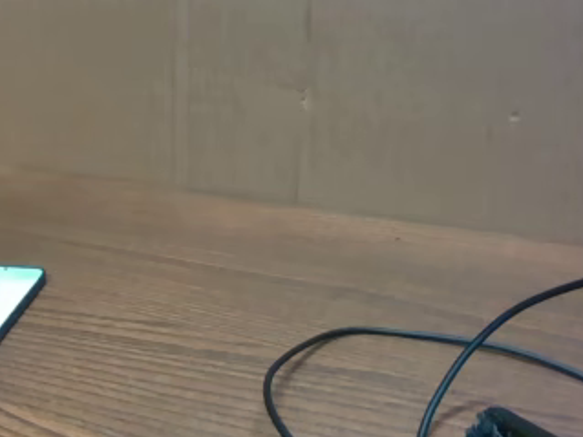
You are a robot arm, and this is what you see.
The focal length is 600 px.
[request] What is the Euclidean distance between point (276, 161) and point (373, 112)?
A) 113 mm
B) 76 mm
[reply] A
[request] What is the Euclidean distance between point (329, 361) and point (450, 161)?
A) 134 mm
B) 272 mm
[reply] B
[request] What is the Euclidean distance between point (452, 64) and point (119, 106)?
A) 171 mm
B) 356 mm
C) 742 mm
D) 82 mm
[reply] B
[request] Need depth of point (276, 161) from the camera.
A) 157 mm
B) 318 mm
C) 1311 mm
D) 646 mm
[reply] D
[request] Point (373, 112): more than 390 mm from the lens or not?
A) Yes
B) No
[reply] A
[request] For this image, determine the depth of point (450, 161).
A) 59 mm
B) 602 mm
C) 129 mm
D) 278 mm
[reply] B
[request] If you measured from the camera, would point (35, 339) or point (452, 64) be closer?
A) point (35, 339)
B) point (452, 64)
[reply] A
